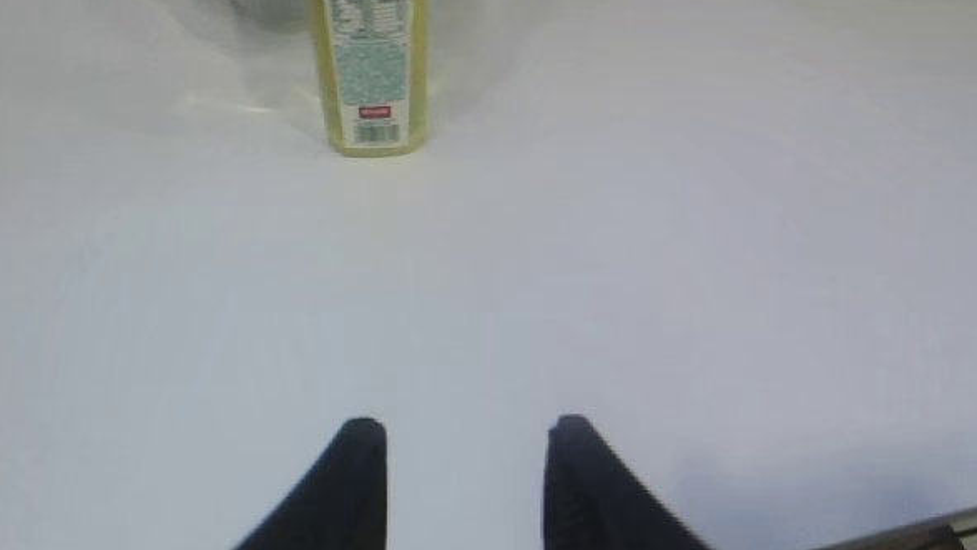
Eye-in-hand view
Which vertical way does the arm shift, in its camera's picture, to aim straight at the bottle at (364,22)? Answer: up
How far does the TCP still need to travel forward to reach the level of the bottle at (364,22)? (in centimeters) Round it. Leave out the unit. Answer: 33
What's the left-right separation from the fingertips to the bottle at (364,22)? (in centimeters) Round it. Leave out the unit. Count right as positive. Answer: -5
